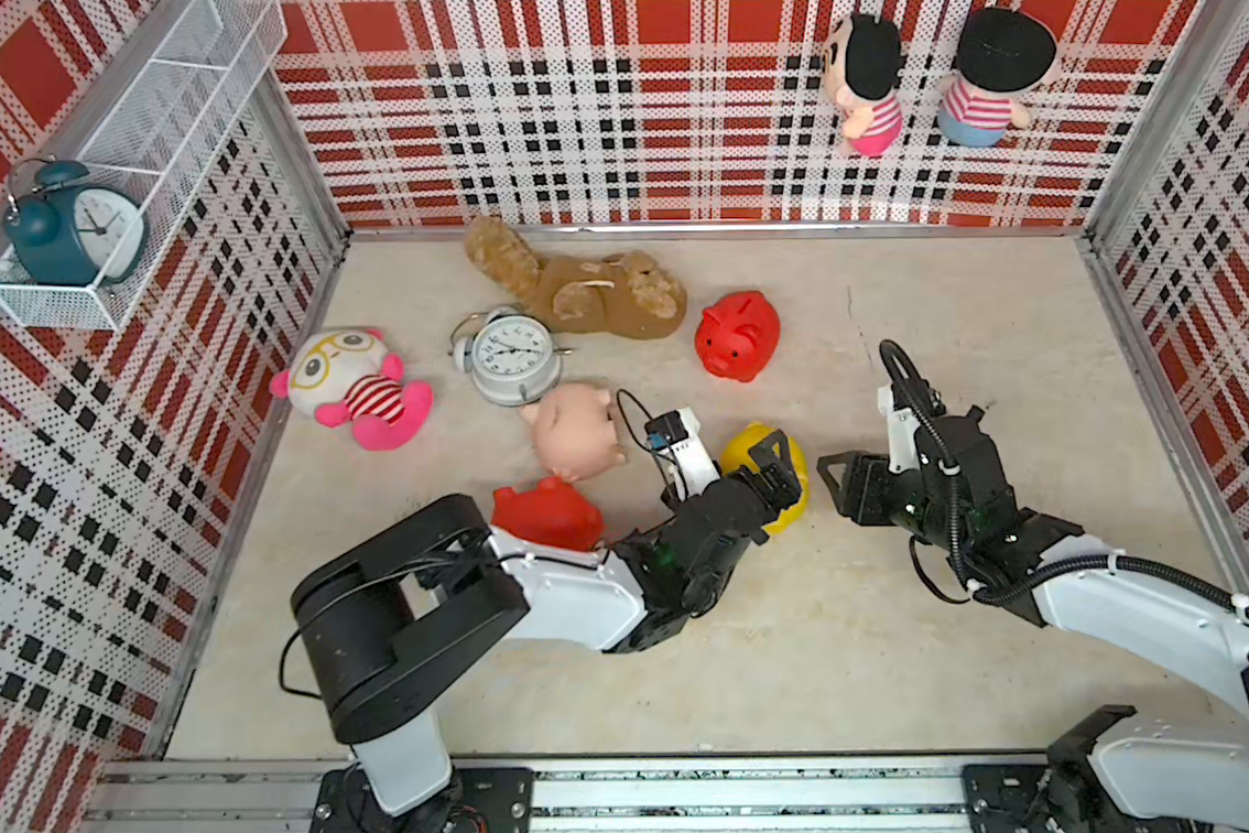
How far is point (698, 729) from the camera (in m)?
0.802
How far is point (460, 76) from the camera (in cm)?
107.2
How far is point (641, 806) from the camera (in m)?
0.763
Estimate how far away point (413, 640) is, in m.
0.461
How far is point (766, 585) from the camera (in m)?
0.895
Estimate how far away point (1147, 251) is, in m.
1.173
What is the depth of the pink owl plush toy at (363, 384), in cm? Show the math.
Opposite edges: (299, 343), (427, 425)
True size ≈ 19.3 cm
Size in pixels = sqrt((427 - 299)^2 + (425 - 343)^2) = 152 px
Focal length ≈ 810 px
Depth = focal length * true size / size in pixels = 810 * 19.3 / 152 = 102.8 cm
